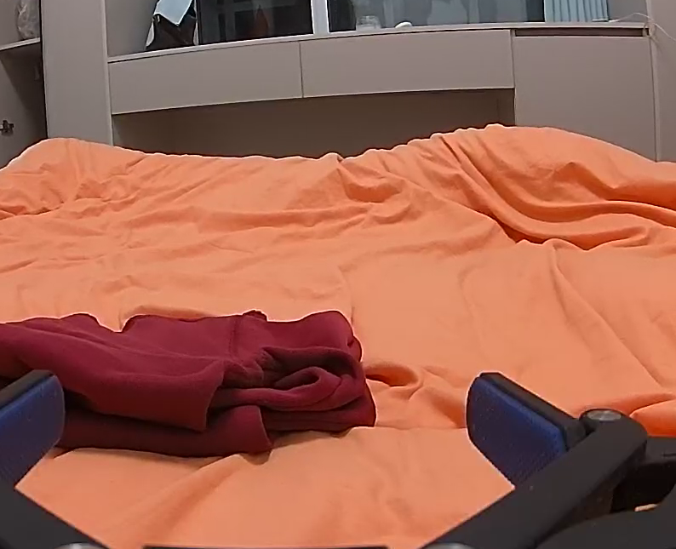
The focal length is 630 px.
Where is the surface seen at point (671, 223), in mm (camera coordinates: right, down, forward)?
(479, -63, 809)

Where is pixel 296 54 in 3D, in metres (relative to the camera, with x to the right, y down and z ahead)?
(-0.122, -0.692, 1.899)

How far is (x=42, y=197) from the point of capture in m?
1.257

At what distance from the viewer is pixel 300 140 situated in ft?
6.872

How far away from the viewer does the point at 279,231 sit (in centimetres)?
99.0

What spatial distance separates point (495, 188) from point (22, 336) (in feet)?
2.686

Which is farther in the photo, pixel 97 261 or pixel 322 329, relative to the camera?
pixel 97 261

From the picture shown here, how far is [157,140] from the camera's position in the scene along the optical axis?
2163 millimetres

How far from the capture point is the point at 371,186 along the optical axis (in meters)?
1.043

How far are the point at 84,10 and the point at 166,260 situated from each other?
1.529m

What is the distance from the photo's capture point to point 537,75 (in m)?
1.804

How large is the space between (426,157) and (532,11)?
1.834 meters

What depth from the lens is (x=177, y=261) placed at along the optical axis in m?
0.871

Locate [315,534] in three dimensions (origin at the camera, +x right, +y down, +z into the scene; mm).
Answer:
(-7, 104, 236)

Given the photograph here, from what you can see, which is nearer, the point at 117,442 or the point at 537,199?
the point at 117,442

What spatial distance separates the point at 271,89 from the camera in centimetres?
194.1

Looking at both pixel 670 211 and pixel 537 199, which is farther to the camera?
pixel 537 199

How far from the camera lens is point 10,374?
0.293 metres

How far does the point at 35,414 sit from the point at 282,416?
0.215 metres

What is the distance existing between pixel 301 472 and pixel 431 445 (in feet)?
0.235

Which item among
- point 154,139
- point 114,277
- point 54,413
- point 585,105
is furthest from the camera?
point 154,139

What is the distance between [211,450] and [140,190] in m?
1.097

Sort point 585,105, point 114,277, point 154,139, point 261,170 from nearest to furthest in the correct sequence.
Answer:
point 114,277
point 261,170
point 585,105
point 154,139
